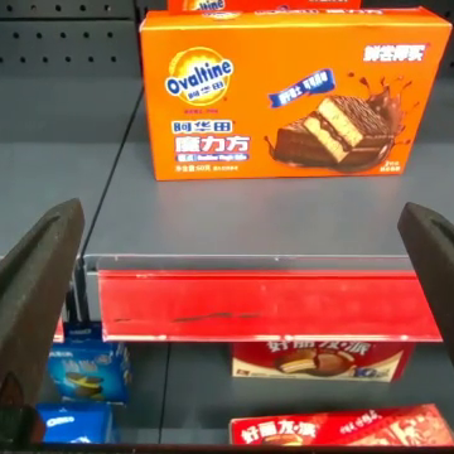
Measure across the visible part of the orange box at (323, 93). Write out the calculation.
True size ≈ 17.4 cm
Endpoints: (147, 95), (429, 93)
Size in the image = √((429 - 147)² + (95 - 93)²) = 282 px
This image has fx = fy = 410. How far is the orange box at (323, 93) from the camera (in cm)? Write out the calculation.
Distance from the camera = focal length · true size / size in the image = 410 · 17.4 / 282 = 25.3 cm
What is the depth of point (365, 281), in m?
0.229
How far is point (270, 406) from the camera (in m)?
0.591
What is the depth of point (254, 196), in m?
0.274
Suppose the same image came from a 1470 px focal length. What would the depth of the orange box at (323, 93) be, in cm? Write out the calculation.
Distance from the camera = focal length · true size / size in the image = 1470 · 17.4 / 282 = 90.7 cm
